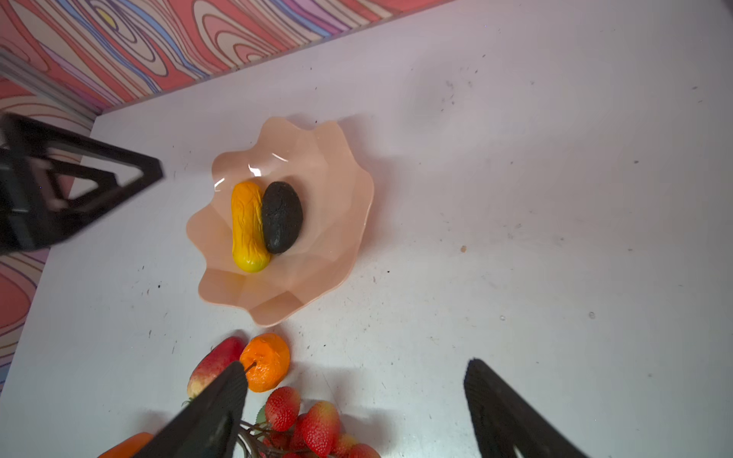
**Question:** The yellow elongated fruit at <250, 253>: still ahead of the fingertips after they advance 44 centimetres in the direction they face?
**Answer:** nope

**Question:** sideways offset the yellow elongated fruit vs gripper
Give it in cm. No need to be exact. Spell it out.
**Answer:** left by twelve centimetres

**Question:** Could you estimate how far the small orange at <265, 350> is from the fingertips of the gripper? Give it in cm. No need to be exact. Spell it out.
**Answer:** twenty-four centimetres

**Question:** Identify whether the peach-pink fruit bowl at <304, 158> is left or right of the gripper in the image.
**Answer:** left

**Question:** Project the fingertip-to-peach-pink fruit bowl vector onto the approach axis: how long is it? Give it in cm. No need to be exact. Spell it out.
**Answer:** thirty-one centimetres

